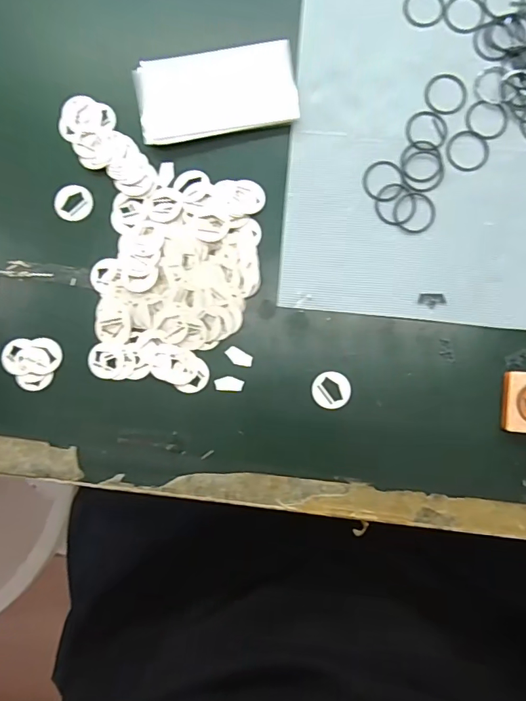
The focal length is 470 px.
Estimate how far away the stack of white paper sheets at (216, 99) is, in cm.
23.9
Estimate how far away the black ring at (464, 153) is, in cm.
23.5
